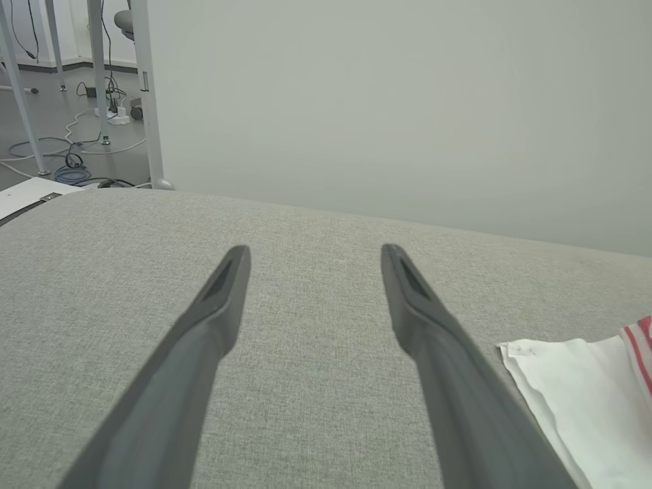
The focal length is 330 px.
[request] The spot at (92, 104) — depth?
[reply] 177.6 cm.
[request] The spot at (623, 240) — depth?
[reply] 71.0 cm.
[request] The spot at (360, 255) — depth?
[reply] 35.1 cm.
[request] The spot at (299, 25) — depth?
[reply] 50.5 cm.
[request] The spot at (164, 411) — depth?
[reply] 5.8 cm.
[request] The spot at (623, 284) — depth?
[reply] 40.3 cm.
